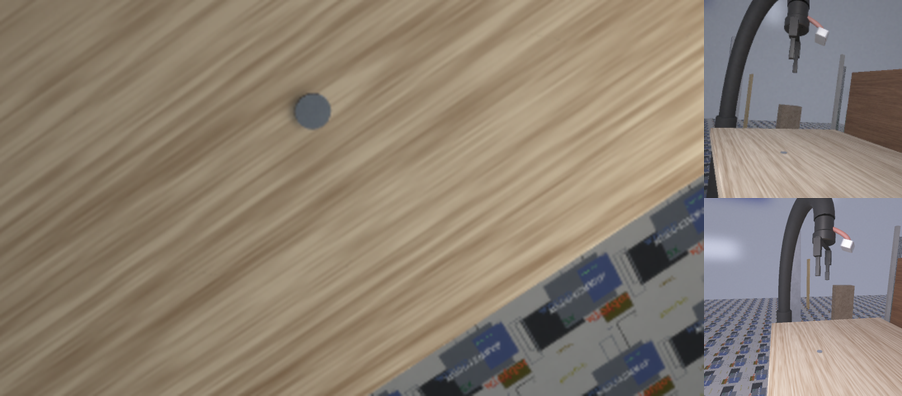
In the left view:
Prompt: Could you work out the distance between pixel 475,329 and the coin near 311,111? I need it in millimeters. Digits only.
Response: 997

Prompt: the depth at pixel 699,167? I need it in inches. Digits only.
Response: 15.6

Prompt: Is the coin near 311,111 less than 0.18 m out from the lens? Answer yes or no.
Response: no

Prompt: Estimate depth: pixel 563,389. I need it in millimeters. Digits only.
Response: 1342

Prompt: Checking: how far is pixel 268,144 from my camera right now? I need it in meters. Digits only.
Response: 0.330

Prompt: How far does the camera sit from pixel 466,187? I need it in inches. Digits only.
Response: 14.3

